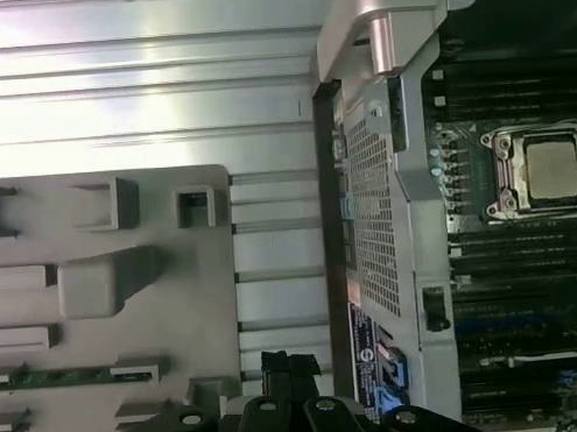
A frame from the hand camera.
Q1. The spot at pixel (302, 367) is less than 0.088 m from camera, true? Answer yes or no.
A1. no

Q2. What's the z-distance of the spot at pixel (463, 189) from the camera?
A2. 0.37 m

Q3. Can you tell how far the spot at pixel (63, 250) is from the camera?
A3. 0.35 m

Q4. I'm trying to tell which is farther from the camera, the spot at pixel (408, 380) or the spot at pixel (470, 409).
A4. the spot at pixel (470, 409)

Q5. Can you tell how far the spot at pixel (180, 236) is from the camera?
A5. 0.36 m

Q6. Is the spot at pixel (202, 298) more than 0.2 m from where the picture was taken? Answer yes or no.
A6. yes

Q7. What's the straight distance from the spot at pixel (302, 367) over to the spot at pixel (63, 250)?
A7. 0.27 m

